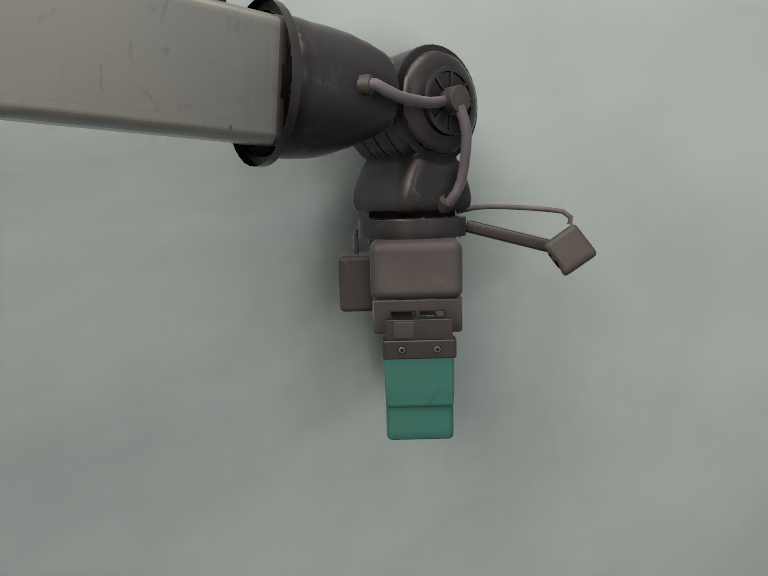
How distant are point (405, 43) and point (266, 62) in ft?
0.54

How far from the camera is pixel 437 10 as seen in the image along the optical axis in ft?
1.30

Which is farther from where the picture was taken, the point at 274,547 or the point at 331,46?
the point at 274,547

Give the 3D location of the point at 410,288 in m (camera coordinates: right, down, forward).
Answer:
(0.015, 0.000, 0.321)

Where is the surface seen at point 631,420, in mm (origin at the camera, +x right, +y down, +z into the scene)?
(237, 127, 532)

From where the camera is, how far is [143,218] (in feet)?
1.23

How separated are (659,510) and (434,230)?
436 millimetres

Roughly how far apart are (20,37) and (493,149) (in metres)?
0.32

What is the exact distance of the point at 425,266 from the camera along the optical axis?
319mm

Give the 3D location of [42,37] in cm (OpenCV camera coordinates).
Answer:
(-12.8, -9.4, 20.9)

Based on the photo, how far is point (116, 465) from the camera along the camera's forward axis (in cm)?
40.8

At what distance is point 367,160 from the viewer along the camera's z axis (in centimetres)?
36.4

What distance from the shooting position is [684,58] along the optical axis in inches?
18.02

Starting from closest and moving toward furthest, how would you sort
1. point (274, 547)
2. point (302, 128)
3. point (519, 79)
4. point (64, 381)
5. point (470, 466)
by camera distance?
1. point (302, 128)
2. point (64, 381)
3. point (519, 79)
4. point (274, 547)
5. point (470, 466)

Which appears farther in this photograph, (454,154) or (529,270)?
(529,270)

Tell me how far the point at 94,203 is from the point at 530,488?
0.43 m

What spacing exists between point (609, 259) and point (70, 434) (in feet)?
1.47

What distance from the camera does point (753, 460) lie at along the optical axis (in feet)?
1.94

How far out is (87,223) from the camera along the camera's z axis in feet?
1.20

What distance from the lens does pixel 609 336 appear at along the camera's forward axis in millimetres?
502

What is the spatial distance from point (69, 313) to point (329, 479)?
0.768 feet

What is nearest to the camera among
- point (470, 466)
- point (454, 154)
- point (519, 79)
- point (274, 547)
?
point (454, 154)

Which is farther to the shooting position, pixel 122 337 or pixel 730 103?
pixel 730 103
